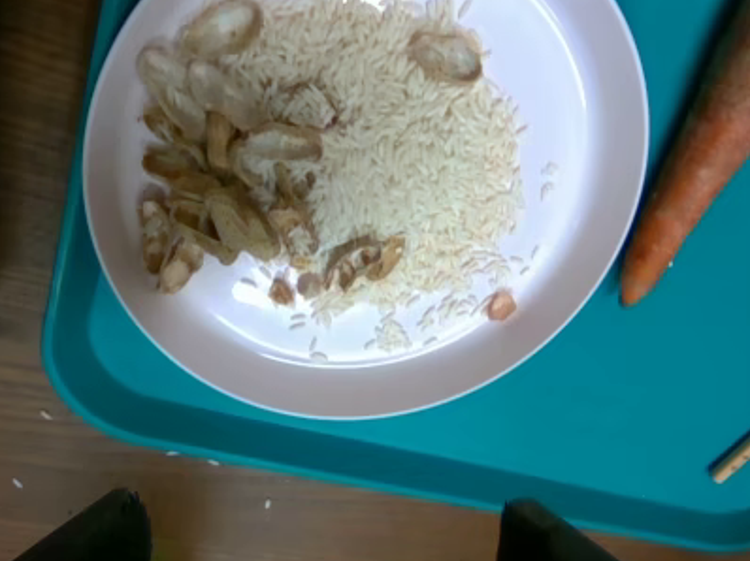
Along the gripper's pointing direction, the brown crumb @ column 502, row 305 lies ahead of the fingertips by 15.2 cm.
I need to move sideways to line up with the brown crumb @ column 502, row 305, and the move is 7.2 cm to the right.
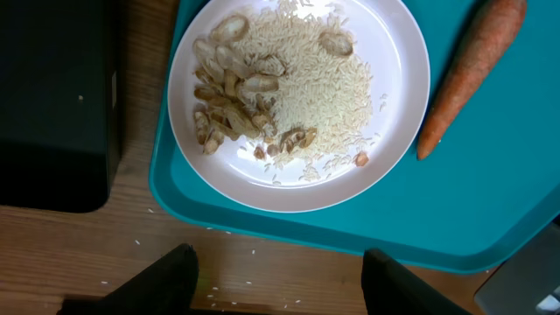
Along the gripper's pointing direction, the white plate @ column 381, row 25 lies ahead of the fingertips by 14.1 cm.
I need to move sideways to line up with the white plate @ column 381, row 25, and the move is 6.9 cm to the right.
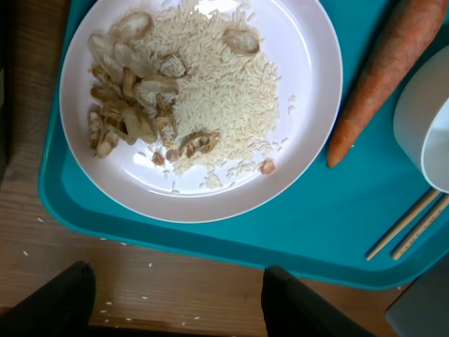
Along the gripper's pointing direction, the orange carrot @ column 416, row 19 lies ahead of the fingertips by 12.9 cm.
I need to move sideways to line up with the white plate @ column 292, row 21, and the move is 7.1 cm to the right.
